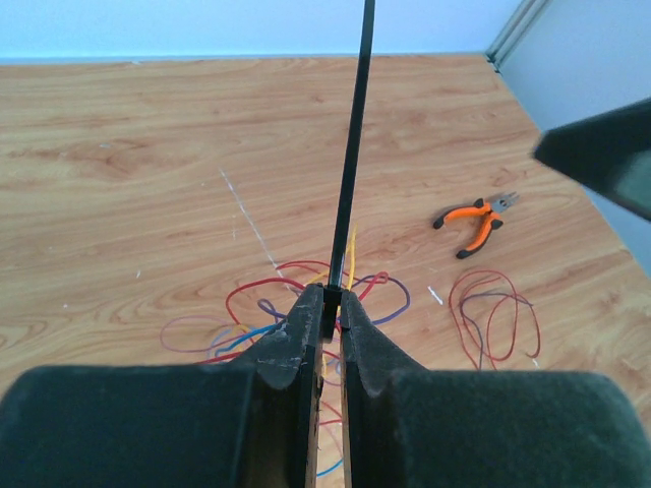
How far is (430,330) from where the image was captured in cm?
44.5

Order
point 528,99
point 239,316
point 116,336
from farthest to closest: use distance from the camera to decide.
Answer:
point 528,99
point 239,316
point 116,336

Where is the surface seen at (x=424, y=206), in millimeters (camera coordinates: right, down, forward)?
(124, -55, 533)

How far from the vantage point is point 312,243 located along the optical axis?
0.454 metres

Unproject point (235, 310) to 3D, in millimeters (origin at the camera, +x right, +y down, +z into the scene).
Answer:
(-95, 62, 392)

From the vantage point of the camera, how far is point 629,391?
487 millimetres

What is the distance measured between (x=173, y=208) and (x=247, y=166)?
10.4cm

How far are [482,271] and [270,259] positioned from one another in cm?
27.2

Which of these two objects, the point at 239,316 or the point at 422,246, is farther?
the point at 422,246

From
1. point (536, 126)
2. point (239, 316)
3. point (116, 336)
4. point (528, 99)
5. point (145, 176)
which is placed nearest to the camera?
point (116, 336)

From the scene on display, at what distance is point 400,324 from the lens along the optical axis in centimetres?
43.8

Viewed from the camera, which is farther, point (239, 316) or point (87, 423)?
point (239, 316)

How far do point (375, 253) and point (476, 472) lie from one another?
17.55 inches

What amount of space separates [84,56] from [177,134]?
0.171 meters

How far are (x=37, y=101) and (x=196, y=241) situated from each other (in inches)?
9.62

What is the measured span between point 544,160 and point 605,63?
0.668 meters

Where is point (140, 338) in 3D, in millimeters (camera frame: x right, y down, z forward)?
(-172, 81, 355)

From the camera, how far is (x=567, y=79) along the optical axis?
711mm

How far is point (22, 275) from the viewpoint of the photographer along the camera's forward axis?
1.148ft

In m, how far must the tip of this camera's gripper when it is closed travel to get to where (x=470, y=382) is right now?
0.116

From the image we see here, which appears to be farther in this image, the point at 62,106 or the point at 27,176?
the point at 62,106

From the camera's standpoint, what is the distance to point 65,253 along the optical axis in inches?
14.53

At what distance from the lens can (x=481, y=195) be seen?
576 mm

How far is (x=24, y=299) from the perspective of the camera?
34.2cm

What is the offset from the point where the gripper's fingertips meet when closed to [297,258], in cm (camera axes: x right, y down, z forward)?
(-3.7, -0.6, 29.0)

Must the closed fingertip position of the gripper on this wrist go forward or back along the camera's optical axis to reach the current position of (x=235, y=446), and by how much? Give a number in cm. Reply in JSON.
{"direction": "back", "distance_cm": 11.4}

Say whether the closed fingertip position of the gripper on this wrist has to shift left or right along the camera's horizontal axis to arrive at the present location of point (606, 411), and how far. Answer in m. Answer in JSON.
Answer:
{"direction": "right", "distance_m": 0.023}
